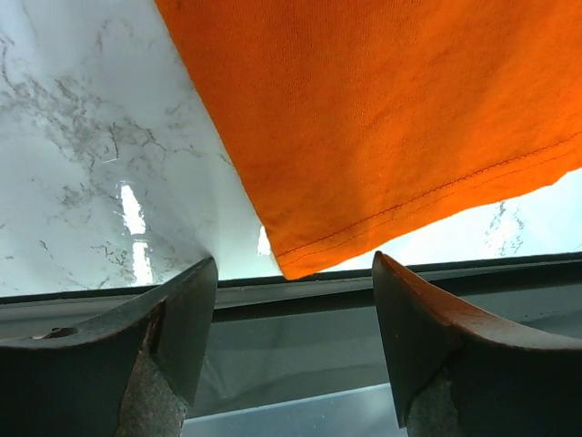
You're trying to reach the dark rail located at (364, 282). Move left or right? Tell me briefly.
For alignment with the dark rail located at (364, 282), the direction of travel is right.
